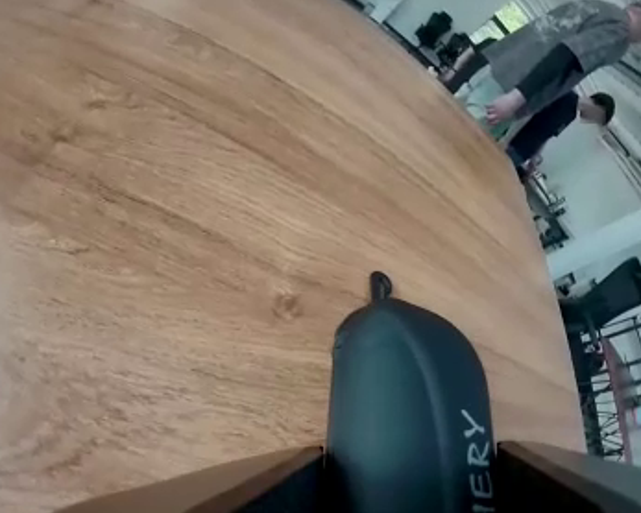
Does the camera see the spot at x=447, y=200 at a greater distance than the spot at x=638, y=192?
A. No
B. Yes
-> A. No
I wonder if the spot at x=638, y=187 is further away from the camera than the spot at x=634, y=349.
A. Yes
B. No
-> A. Yes
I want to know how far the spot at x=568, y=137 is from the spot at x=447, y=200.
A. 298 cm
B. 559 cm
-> B. 559 cm
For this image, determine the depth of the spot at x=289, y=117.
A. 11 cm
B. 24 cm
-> B. 24 cm
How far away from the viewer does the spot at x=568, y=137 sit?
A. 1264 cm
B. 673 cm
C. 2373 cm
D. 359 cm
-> D. 359 cm
